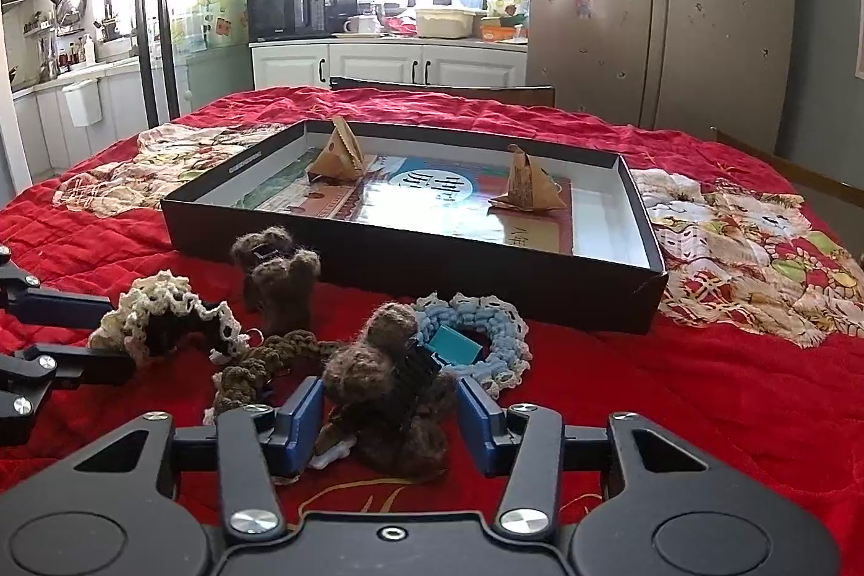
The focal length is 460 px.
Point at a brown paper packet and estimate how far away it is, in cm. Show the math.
Position in the image: (340, 160)
Endpoints: (324, 147), (364, 168)
Apparent span = √((364 − 324)² + (168 − 147)²) = 45 px
Actual span ≈ 3.9 cm
Distance = focal length × actual span / apparent span = 460 × 3.9 / 45 = 39.9 cm
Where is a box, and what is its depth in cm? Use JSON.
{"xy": [611, 280], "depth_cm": 21.6}
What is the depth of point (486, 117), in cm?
61.9
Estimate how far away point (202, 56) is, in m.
1.93
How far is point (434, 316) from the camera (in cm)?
22.9
